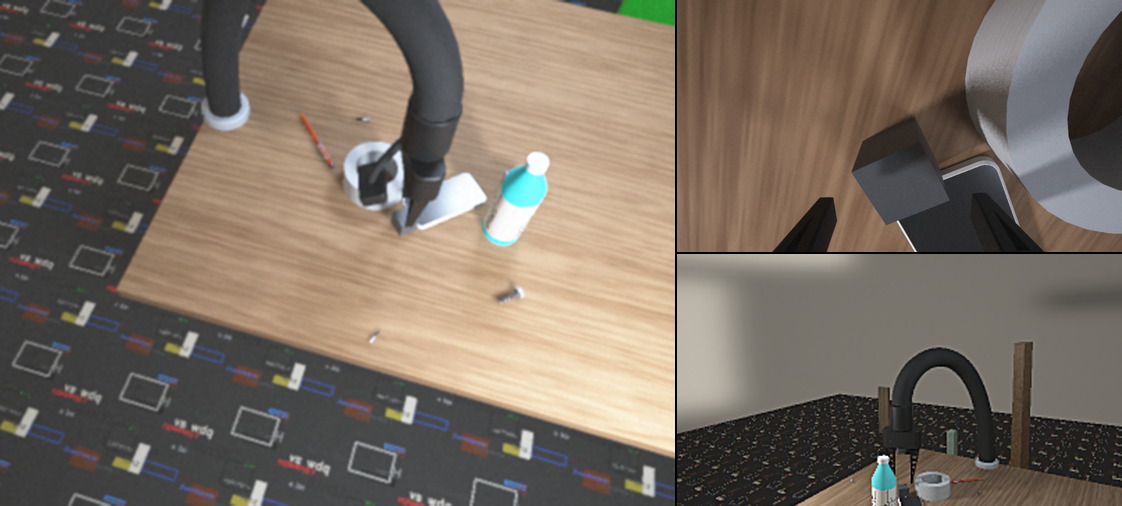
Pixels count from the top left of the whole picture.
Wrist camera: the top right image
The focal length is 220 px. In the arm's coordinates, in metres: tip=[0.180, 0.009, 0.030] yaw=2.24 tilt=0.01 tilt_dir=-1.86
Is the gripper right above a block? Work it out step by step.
Block: pixel (899, 173)
Where the gripper would land: (902, 185)
Error right in the picture ≈ -0.001 m
Error up in the picture ≈ 0.007 m
Picture right, in the arm's axes = (cos(yaw), sin(yaw)) = (cos(2.24), sin(2.24)) = (-0.620, 0.784)
Picture up, in the arm's axes = (-sin(yaw), cos(yaw)) = (-0.784, -0.620)
Move = error right × picture right + error up × picture up = -0.001 × (-0.620, 0.784) + 0.007 × (-0.784, -0.620) = (-0.005, -0.005) m
Goal = tip + move = (0.180, 0.009) + (-0.005, -0.005) = (0.175, 0.004) m
Distance to move = √((-0.005)² + (-0.005)²) = 0.007 m
Lined up (within 0.02 m)? 0.007 < 0.02, so yes
